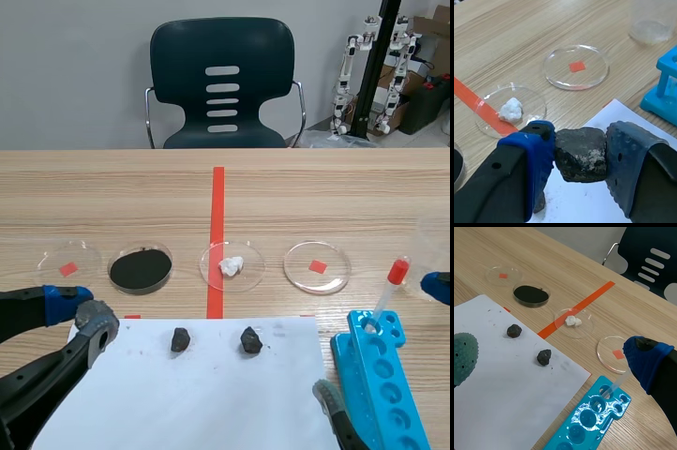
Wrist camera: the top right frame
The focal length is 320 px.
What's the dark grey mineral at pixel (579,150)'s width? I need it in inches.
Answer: 0.9 in.
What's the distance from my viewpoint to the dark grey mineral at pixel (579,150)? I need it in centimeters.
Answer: 13.6 cm.
